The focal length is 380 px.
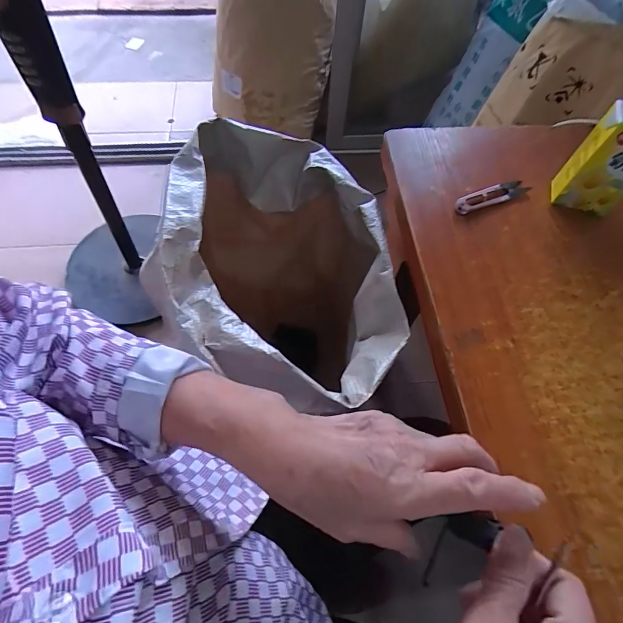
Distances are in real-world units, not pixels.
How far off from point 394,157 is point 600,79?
0.37 metres

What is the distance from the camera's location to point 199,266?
0.44 metres

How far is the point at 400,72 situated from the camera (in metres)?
1.17

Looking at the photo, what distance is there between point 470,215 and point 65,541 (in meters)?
0.45

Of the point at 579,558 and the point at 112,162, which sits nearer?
the point at 579,558

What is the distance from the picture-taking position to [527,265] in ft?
1.35

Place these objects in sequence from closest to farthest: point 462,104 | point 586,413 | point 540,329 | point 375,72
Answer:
point 586,413 → point 540,329 → point 462,104 → point 375,72

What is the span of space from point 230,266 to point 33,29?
0.46 meters

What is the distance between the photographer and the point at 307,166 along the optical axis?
1.739ft

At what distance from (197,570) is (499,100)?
0.81 metres

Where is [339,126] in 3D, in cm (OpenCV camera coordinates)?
(8.8, -58.1, 120.0)

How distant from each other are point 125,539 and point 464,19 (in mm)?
1332

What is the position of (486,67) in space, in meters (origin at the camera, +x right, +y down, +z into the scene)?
(0.419, -0.585, 0.917)

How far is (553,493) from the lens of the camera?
0.31m

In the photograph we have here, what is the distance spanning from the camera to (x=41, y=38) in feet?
1.92

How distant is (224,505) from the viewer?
0.31 meters

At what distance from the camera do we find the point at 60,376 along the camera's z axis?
25.5cm

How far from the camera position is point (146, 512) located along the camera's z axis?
247 millimetres

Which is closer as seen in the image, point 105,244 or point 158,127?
point 105,244

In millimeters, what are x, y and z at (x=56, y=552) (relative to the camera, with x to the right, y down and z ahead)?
(-128, 120, 191)

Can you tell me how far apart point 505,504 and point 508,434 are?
0.457ft

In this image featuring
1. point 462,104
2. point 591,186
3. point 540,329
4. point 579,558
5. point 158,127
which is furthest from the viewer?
point 158,127

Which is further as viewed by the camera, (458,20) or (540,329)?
(458,20)
